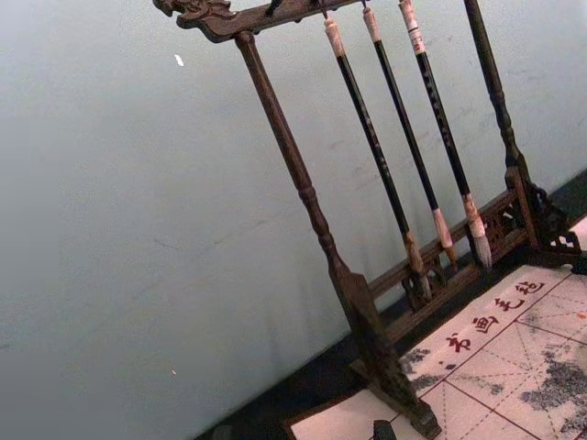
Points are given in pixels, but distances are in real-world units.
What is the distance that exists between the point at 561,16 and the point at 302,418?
23.01 inches

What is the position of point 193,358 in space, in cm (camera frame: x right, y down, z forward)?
(-10.7, 15.4, 38.3)

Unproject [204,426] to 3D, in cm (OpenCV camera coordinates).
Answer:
(-10.0, 23.6, 39.8)

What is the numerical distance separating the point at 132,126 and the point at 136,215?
0.083 meters

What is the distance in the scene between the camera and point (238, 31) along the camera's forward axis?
0.212m

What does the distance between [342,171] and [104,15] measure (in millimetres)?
268

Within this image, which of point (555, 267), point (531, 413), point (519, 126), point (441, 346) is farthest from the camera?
point (519, 126)

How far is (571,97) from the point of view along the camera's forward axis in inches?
20.19

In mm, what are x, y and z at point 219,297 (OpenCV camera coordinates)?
(-80, 88, 382)

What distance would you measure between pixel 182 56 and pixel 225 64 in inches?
1.56

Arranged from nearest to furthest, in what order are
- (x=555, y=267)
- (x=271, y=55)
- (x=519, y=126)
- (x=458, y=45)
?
(x=555, y=267), (x=271, y=55), (x=458, y=45), (x=519, y=126)

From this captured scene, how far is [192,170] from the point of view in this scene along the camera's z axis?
350 mm

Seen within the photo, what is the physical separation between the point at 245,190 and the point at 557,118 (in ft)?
1.509

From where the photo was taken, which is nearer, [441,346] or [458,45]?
[441,346]

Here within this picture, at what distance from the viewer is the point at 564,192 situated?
1.536ft

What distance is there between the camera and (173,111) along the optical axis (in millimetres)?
336

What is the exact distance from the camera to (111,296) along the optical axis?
34.6 centimetres

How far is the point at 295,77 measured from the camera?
37.0 cm

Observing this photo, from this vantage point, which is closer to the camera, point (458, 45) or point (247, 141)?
point (247, 141)

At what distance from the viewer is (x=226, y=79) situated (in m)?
0.346

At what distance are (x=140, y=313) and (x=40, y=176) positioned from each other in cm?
15.5

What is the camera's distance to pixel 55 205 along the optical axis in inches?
12.50

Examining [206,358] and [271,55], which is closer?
[271,55]
